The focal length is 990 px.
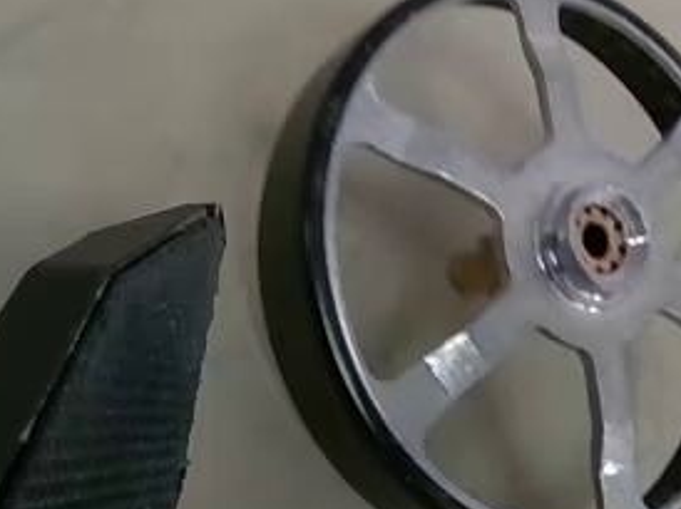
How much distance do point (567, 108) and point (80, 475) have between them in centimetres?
9.2

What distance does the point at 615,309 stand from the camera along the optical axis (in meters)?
0.135

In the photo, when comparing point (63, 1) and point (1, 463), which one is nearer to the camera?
point (1, 463)

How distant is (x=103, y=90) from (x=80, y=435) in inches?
2.61

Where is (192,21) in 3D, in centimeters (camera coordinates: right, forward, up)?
(-2.1, 14.1, 3.3)

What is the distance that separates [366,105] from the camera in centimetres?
12.6

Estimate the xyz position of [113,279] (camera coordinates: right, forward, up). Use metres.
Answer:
(-0.018, 0.080, -0.002)

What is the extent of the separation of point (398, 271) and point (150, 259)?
0.230ft

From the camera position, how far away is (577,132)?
0.455ft

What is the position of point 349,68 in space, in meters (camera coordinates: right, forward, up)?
(0.001, 0.127, 0.024)

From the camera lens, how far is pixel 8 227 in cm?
11.3

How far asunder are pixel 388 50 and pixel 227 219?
0.102 feet

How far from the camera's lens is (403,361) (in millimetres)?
145

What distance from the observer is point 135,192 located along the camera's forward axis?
0.125m

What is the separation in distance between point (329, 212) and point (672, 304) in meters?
0.055

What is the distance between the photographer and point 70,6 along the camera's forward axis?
0.425 feet

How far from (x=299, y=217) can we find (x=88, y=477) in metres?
0.053

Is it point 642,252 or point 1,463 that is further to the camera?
point 642,252

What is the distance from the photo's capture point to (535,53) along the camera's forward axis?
0.139 meters

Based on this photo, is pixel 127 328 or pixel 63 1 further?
pixel 63 1

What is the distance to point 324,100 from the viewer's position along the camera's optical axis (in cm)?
12.5
